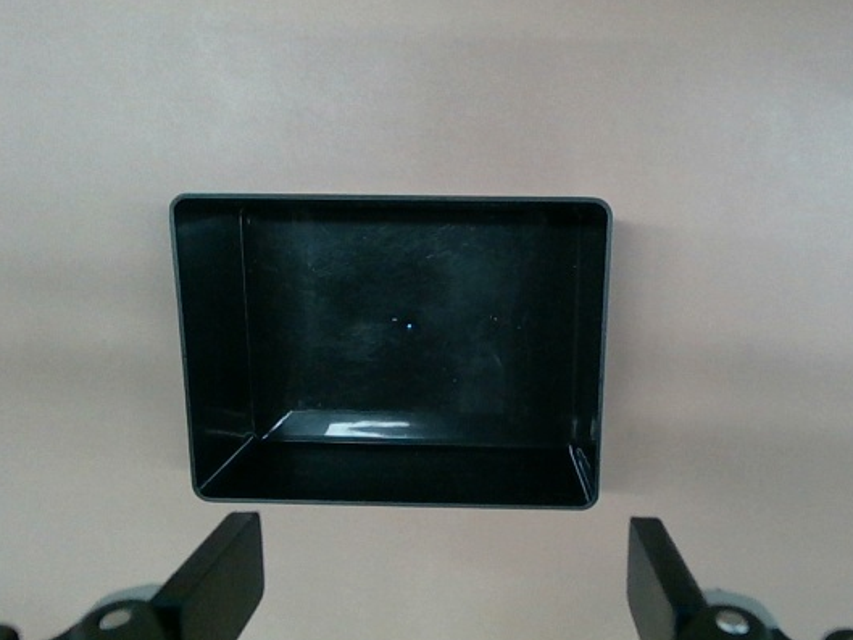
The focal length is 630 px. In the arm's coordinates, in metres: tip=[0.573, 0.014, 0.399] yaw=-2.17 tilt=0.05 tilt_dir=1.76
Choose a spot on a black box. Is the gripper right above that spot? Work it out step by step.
Black box: pixel (392, 203)
Going straight down, the gripper lands at: (491, 307)
Gap right in the image ≈ -0.077 m
Gap up in the image ≈ 0.090 m
Image right, in the arm's axes = (cos(yaw), sin(yaw)) = (cos(-2.17), sin(-2.17)) = (-0.564, -0.826)
Image up, in the arm's axes = (-sin(yaw), cos(yaw)) = (0.826, -0.564)
Move = gap right × image right + gap up × image up = -0.077 × (-0.564, -0.826) + 0.090 × (0.826, -0.564) = (0.118, 0.013) m
New position = tip + move = (0.573, 0.014) + (0.118, 0.013) = (0.691, 0.027) m
Distance to move = √(0.118² + 0.013²) = 0.119 m
Lined up (within 0.02 m)? 0.119 ≥ 0.02, so no
